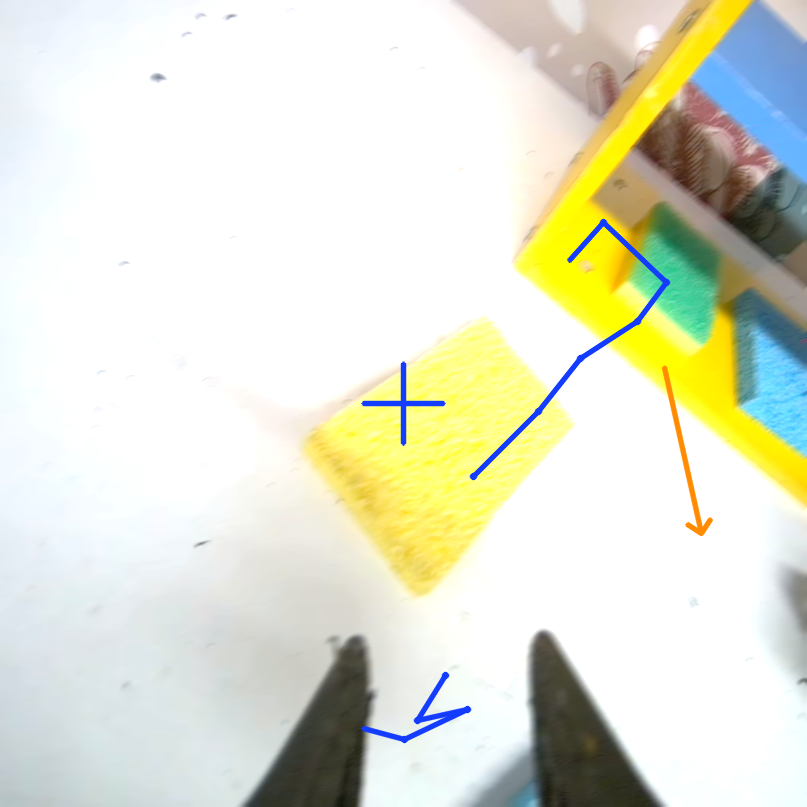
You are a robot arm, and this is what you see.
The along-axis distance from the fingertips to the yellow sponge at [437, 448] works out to 11 centimeters.
